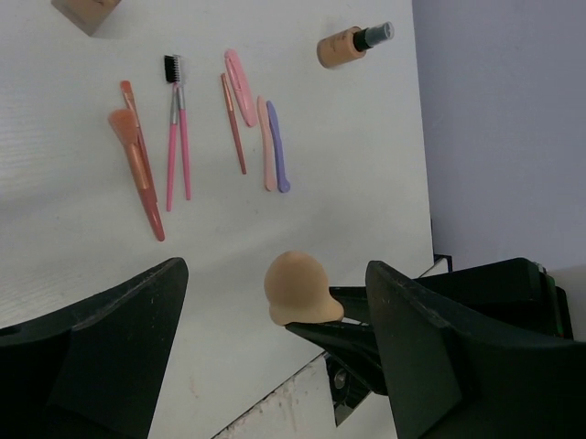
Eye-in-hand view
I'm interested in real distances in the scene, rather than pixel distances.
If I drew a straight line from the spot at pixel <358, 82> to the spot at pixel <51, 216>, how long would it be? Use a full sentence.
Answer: The Euclidean distance from the spot at pixel <358, 82> to the spot at pixel <51, 216> measures 41.6 cm.
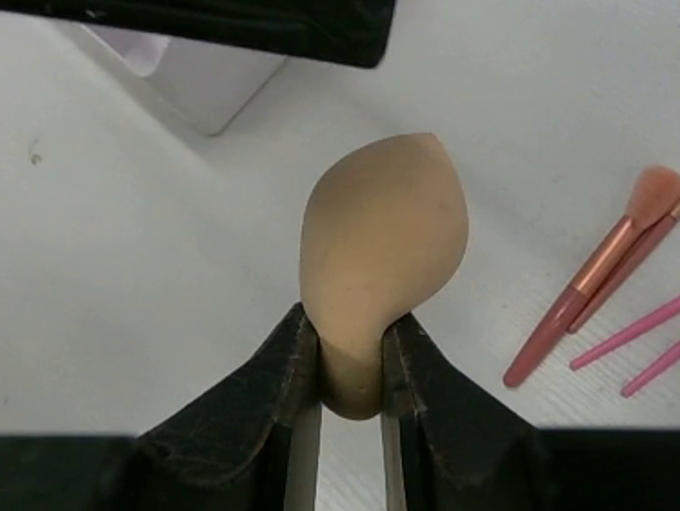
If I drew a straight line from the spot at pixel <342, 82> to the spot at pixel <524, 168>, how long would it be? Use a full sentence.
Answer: The Euclidean distance from the spot at pixel <342, 82> to the spot at pixel <524, 168> measures 10.9 cm.
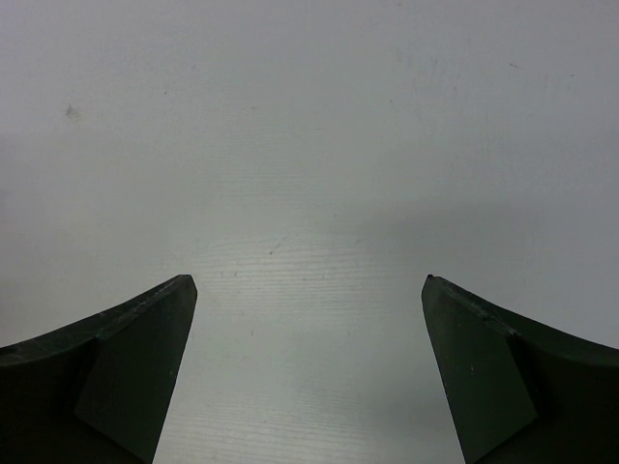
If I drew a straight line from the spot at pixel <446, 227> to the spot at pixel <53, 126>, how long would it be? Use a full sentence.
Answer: The Euclidean distance from the spot at pixel <446, 227> to the spot at pixel <53, 126> measures 40.4 cm.
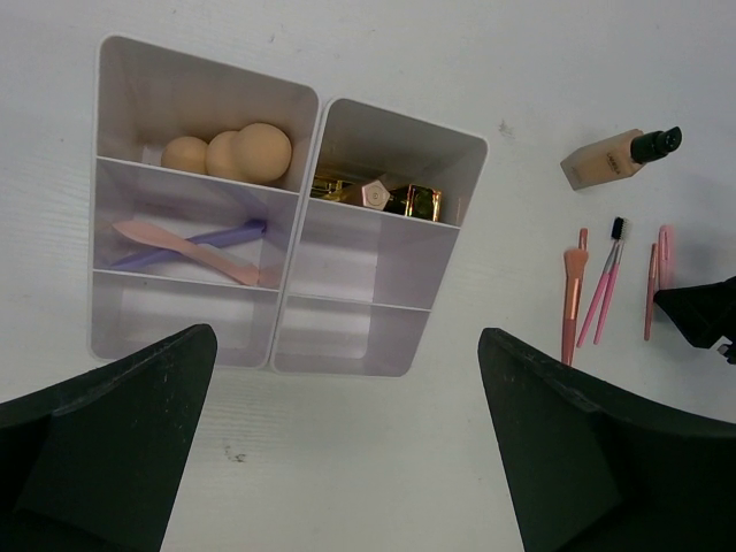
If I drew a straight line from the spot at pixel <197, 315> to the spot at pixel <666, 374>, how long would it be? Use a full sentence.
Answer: The Euclidean distance from the spot at pixel <197, 315> to the spot at pixel <666, 374> measures 48.0 cm.
